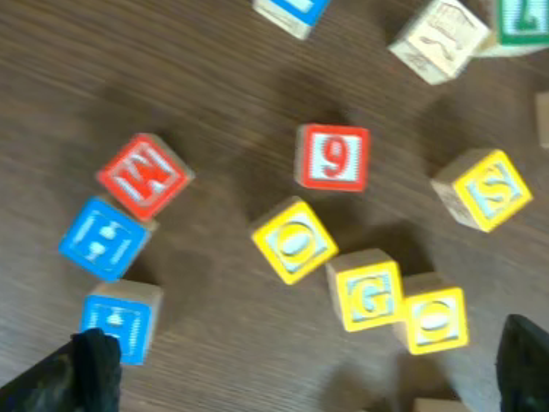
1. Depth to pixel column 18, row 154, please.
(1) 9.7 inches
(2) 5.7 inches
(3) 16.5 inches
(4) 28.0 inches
(1)
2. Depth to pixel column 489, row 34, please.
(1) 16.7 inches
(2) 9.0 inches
(2)
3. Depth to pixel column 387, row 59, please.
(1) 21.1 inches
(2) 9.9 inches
(2)
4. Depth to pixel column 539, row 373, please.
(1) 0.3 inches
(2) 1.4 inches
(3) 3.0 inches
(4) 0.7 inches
(3)
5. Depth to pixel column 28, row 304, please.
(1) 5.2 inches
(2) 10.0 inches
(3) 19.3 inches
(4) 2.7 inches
(2)
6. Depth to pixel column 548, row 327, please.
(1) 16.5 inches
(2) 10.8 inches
(2)
